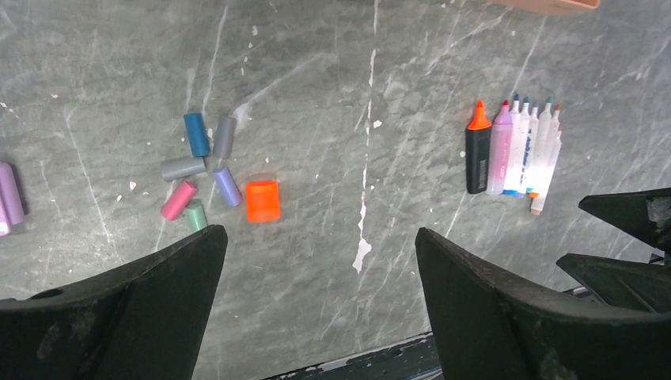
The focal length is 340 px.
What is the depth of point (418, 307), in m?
0.404
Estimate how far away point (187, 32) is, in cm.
23.4
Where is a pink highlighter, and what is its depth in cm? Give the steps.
Position in the image: (502, 128)
Edges: (496, 194), (504, 101)
Apparent span = √((504 − 496)² + (194 − 101)²) = 93 px
Physical span ≈ 10.1 cm
Distance = focal length × physical span / apparent span = 340 × 10.1 / 93 = 36.9 cm
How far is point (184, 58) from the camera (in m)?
0.238
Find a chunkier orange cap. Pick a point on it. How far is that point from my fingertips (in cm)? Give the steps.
Where the fingertips would meet: at (320, 232), depth ≈ 14.9 cm
Chunkier orange cap: at (262, 191), depth ≈ 27.3 cm
Forward = object depth − fingertip depth = 27.3 − 14.9 = 12.4 cm
Right of the fingertips ≈ -5.2 cm
Down from the fingertips ≈ -1.8 cm
Distance = √(forward² + right² + down²) = √(12.4² + (-5.2)² + (-1.8)²) = 13.6 cm
